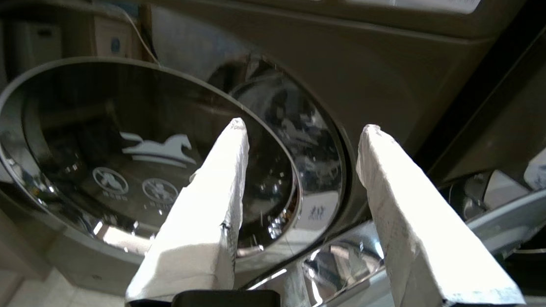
distance camera to the surface at (431, 69): 28.3 centimetres
distance camera to the surface at (326, 132): 34.4 centimetres
distance camera to the surface at (127, 55): 27.6 centimetres
distance camera to the surface at (228, 15): 24.6 centimetres
distance camera to the surface at (116, 38): 26.3 centimetres
distance camera to the surface at (64, 97): 31.5 centimetres
